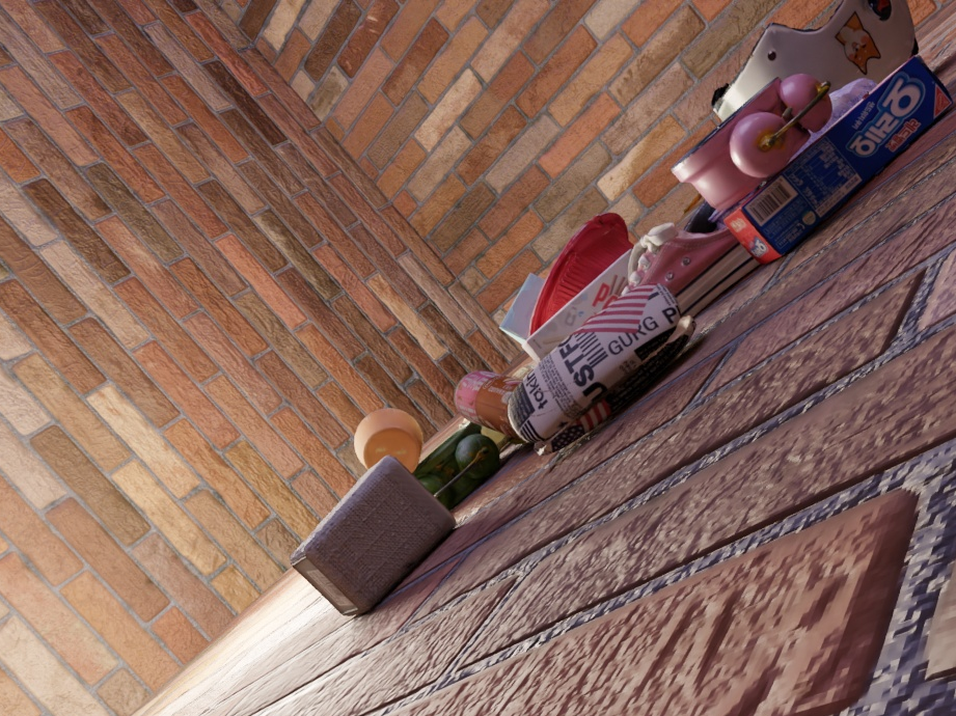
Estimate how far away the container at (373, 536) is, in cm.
85.5
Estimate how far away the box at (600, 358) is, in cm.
74.7
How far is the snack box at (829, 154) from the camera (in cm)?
81.3
